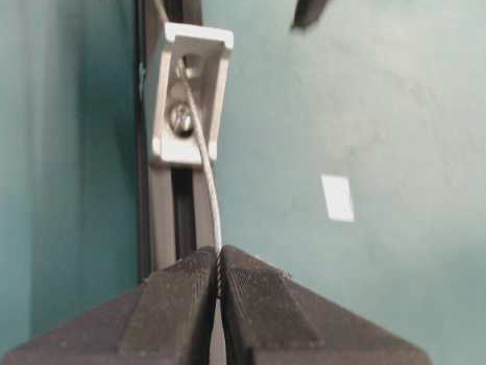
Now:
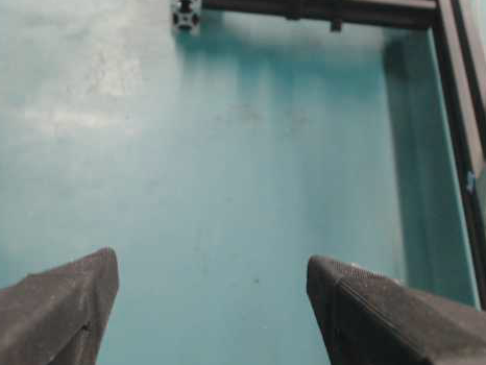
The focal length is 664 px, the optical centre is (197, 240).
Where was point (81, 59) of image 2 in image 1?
out of view
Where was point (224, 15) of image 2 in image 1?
out of view
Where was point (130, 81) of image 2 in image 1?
out of view
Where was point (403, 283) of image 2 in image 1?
[34, 245]
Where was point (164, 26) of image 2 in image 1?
out of view
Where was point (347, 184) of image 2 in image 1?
out of view
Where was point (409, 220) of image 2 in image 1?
[59, 136]
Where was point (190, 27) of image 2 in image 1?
out of view
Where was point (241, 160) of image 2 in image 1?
out of view
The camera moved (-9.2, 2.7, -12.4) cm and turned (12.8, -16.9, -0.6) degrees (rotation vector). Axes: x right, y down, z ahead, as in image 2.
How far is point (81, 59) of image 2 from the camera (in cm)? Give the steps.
Match in image 1: out of view, so can't triangulate
Estimated depth ≈ 42.4 cm
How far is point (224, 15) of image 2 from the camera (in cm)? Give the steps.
Match in image 1: out of view, so can't triangulate
Estimated depth ≈ 45.5 cm
